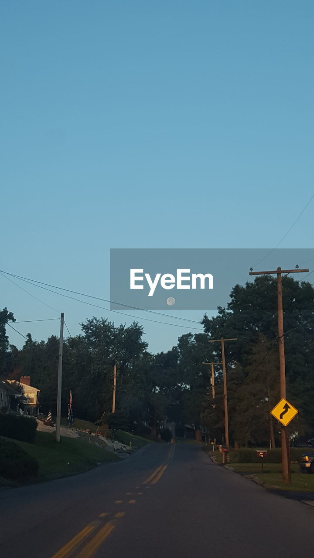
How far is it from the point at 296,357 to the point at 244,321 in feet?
31.0

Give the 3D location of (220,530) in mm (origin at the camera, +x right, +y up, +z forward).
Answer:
(1220, -4799, 11141)

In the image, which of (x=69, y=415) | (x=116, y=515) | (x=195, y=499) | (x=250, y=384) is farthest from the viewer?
(x=69, y=415)

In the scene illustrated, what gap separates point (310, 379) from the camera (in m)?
71.1

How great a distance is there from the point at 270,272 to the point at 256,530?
2081 cm

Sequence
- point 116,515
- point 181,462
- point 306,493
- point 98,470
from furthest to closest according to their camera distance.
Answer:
point 181,462
point 98,470
point 306,493
point 116,515

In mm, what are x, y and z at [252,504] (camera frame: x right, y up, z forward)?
(2676, -6296, 16312)

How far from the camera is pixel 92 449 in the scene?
169 feet

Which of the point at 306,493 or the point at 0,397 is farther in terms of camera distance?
the point at 0,397

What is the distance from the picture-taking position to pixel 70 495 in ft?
61.4

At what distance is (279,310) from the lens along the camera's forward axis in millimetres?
29922

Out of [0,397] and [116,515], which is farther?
[0,397]

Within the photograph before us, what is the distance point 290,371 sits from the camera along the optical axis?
70938 millimetres

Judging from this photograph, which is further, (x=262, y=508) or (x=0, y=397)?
(x=0, y=397)

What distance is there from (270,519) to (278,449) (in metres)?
36.0

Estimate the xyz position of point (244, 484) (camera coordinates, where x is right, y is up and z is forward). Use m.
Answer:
(3.63, -8.60, 24.34)

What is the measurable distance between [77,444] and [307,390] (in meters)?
32.6

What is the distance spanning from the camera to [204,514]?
1359 cm

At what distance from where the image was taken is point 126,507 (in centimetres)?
1466

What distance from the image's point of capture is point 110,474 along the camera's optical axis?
101ft

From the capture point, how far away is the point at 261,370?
197 ft

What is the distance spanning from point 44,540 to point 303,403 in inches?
2484

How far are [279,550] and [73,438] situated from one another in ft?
153
